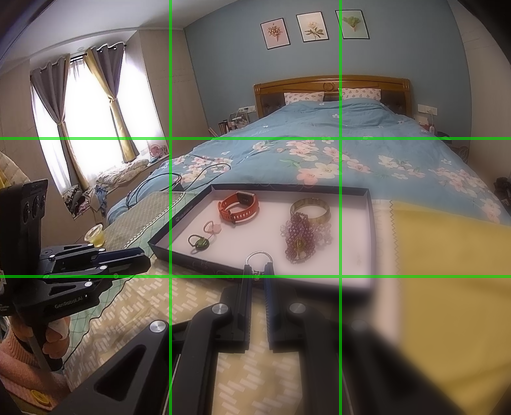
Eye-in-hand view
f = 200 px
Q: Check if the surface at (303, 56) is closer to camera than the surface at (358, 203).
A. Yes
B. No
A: B. No
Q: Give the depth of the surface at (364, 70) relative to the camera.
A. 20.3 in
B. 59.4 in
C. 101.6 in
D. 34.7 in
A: B. 59.4 in
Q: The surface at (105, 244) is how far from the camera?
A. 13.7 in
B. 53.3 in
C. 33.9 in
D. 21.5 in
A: A. 13.7 in
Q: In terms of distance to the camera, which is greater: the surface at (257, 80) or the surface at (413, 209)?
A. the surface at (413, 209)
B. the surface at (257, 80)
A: B. the surface at (257, 80)
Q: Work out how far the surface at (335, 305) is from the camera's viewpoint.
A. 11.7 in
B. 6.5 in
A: B. 6.5 in
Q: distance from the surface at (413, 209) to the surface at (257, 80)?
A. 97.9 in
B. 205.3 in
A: A. 97.9 in
